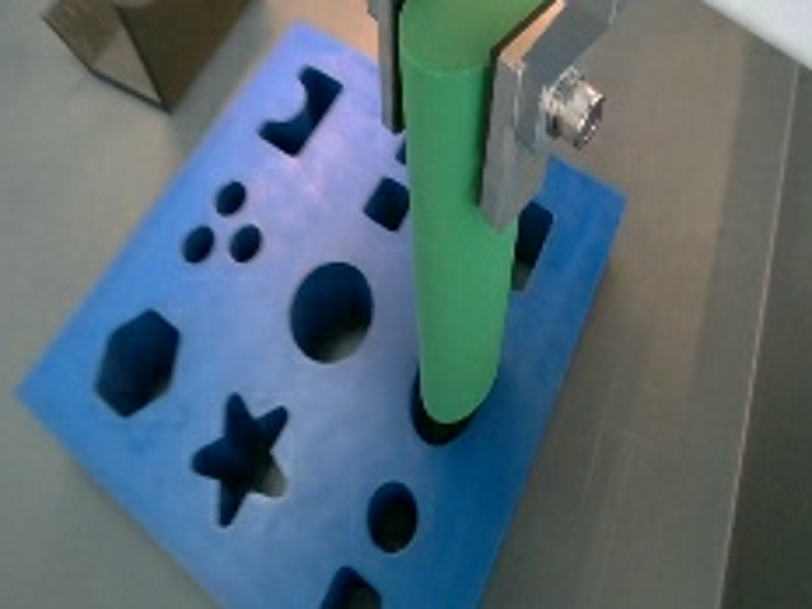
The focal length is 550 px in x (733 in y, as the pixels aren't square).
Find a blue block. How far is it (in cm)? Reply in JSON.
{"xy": [243, 379], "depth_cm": 26.3}
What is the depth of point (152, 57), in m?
0.37
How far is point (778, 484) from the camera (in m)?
0.26
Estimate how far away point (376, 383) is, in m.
0.26
